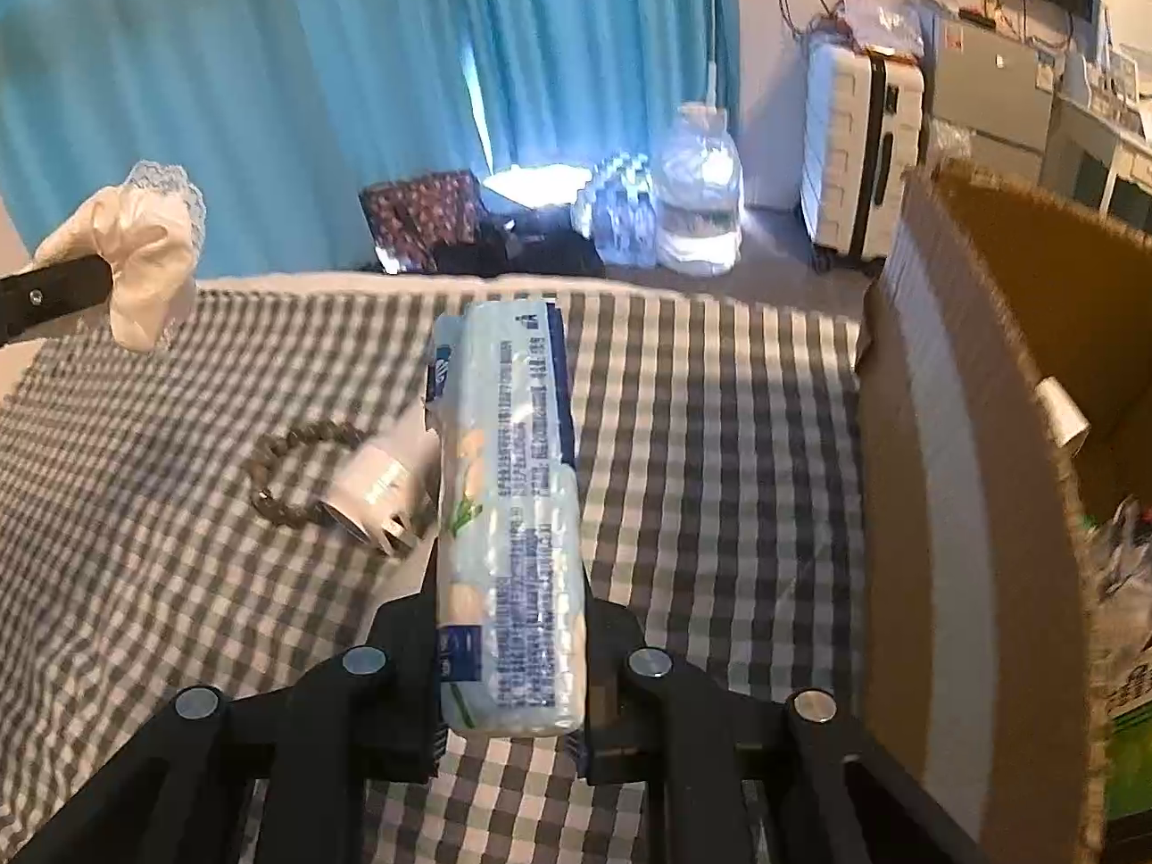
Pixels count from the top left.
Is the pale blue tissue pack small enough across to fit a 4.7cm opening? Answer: yep
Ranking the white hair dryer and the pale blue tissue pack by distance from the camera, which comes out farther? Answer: Looks like the white hair dryer.
